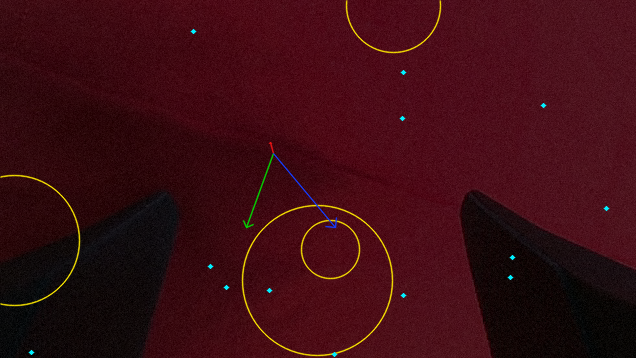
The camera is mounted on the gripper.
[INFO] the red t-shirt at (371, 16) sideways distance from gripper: 19 mm to the right
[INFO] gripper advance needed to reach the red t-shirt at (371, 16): 65 mm
